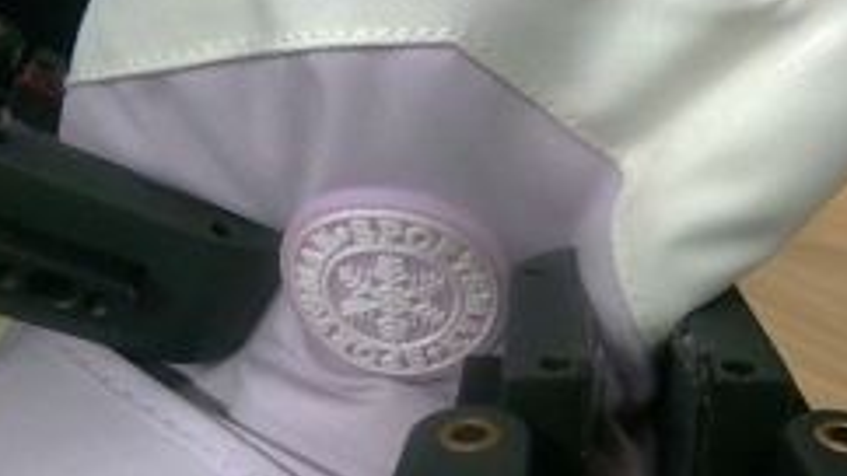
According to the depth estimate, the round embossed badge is 9.1 centimetres from the camera.
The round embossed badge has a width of 2.5 centimetres.
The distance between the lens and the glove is 8.0 centimetres.
